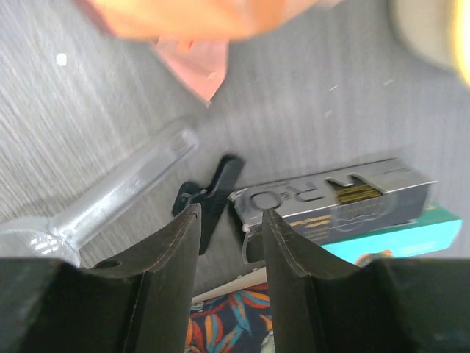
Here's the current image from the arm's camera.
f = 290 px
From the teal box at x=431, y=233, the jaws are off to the left as seen in the photo.
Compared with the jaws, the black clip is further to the left in the image.
